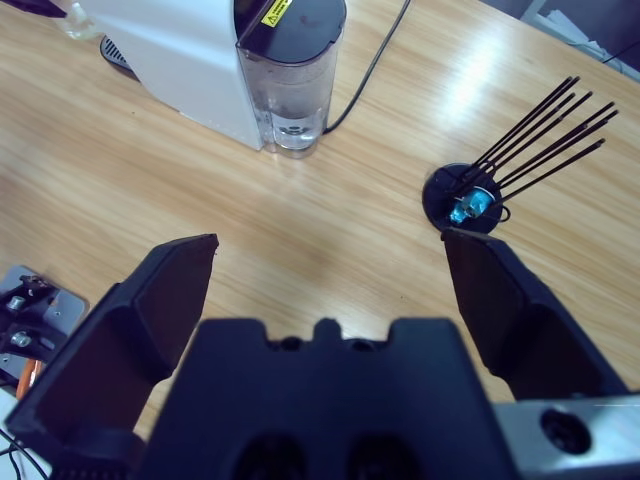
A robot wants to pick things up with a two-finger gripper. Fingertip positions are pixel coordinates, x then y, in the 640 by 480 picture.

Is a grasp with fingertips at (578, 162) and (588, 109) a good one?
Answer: Yes

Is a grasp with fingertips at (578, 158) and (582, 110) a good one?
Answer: Yes

